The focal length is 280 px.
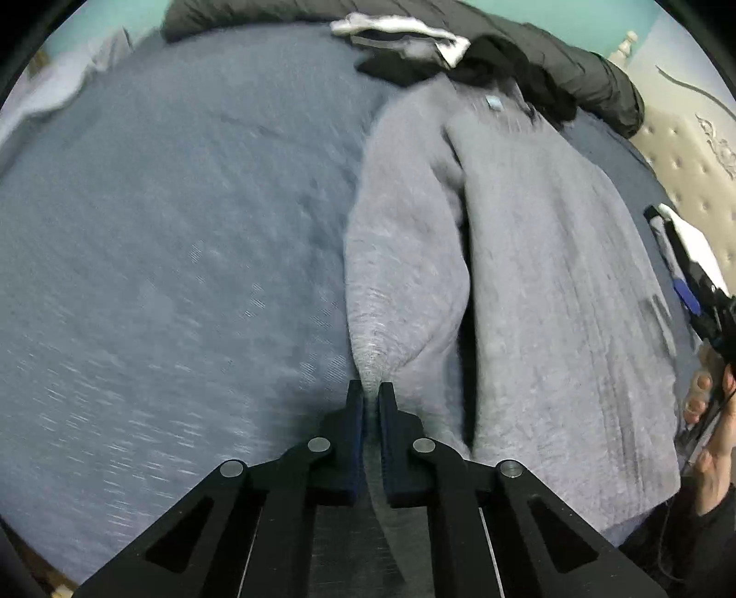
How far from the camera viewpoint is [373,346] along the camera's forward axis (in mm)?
149

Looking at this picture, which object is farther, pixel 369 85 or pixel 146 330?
pixel 369 85

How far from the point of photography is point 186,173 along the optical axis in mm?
201

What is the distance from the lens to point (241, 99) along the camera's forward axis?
26.0 centimetres

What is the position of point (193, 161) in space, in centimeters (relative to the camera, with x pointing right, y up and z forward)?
(-16.8, 14.8, 20.9)

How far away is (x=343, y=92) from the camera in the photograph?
296 millimetres

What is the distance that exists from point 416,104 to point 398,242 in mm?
243

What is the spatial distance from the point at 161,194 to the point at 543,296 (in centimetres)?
34.5

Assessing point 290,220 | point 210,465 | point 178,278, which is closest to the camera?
point 210,465

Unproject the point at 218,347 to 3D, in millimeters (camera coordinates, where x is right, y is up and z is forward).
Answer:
(-99, -22, 170)

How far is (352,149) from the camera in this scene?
249 mm

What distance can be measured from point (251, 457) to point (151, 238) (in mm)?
180

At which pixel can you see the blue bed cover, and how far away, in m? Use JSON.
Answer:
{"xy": [161, 253], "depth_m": 0.169}

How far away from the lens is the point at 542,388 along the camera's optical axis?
0.181 m

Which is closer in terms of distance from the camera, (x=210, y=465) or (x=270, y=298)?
(x=210, y=465)

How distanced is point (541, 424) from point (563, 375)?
0.046m

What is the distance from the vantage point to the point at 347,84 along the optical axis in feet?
1.010

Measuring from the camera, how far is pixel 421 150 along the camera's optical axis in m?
0.247
